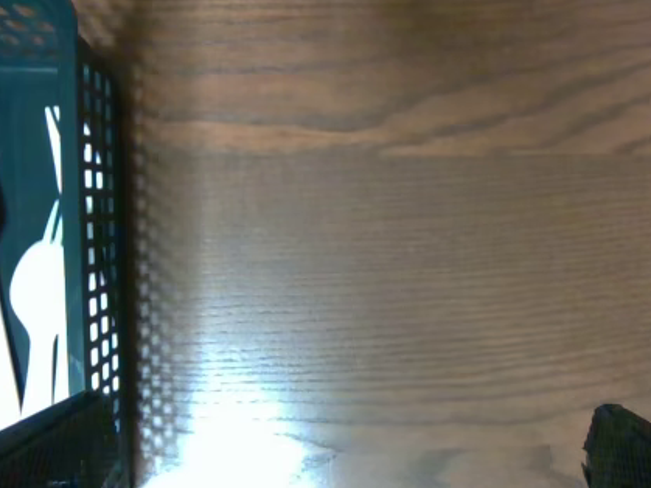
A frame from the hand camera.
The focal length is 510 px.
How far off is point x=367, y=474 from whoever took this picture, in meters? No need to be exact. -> Roughly 0.31m from the viewpoint.
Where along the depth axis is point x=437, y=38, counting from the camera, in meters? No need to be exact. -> It's roughly 0.29m from the lens.
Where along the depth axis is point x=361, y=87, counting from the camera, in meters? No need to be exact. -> Maybe 0.29m.
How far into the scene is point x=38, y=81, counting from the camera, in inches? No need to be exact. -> About 11in from the camera.
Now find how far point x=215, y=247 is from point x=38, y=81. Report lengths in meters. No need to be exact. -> I'd say 0.13m.
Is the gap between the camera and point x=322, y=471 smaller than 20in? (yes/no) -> yes
